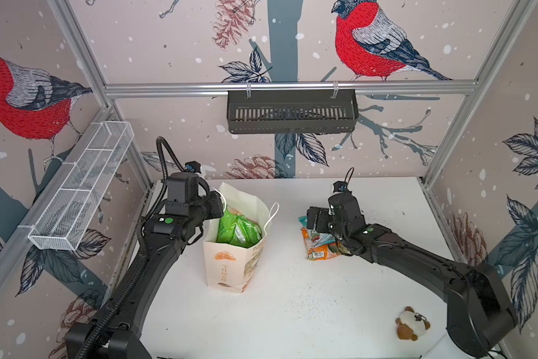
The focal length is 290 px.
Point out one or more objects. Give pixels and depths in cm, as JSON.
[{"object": "black hanging metal shelf", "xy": [268, 113], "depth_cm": 106.8}, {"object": "white wire mesh basket", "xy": [111, 139], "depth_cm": 93.4}]
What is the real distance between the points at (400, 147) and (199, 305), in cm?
94.0
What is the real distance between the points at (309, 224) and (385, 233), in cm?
23.8
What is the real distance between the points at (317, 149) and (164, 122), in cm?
58.4
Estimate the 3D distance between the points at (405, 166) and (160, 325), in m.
1.082
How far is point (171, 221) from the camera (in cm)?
56.7
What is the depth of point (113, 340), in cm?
39.8
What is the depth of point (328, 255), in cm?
96.8
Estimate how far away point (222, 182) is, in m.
0.847
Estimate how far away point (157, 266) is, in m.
0.500
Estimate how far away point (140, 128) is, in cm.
107.1
